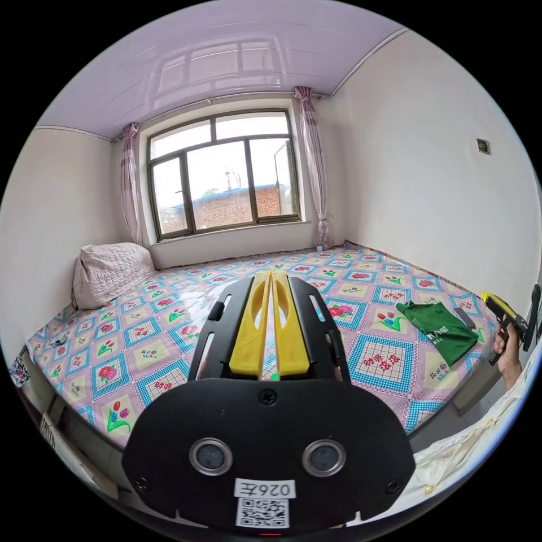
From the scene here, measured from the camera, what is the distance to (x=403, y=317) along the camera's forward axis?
2.084ft

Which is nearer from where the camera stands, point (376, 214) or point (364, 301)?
point (364, 301)

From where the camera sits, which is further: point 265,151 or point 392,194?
point 265,151

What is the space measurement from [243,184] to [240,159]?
1.232ft

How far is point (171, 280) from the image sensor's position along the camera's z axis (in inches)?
59.92

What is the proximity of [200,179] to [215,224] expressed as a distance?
708 mm

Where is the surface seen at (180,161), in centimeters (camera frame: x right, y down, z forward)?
(-134.1, -164.4, 169.1)

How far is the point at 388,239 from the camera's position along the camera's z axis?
4.619ft

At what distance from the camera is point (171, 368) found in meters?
0.503

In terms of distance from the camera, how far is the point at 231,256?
212.3cm

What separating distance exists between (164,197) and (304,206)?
205.4cm

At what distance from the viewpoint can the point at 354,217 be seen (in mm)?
1878

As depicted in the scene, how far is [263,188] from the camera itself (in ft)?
6.832

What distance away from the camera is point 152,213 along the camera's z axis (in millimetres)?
1853

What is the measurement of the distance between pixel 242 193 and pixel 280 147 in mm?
915

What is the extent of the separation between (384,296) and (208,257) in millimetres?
2053

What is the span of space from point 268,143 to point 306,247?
1659mm

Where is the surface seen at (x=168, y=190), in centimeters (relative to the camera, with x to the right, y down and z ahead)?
(-154.7, -125.0, 183.5)

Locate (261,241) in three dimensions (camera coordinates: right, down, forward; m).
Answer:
(-0.167, -0.459, 2.098)

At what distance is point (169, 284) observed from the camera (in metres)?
1.431

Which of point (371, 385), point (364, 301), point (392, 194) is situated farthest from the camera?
point (392, 194)

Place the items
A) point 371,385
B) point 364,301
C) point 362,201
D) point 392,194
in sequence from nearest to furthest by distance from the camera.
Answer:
point 371,385
point 364,301
point 392,194
point 362,201

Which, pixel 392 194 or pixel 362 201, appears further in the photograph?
pixel 362 201
